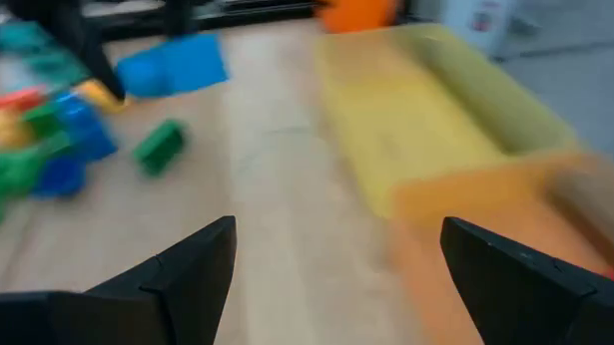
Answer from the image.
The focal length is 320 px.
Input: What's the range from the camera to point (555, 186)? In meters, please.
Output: 0.285 meters or so.
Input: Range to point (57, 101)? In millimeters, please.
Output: 336 millimeters, roughly.
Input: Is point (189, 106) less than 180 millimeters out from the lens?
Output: no
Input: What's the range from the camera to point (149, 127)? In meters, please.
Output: Roughly 0.394 meters.
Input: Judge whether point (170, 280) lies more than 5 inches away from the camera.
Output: no
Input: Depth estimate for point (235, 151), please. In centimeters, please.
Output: Looks like 36.2 centimeters.
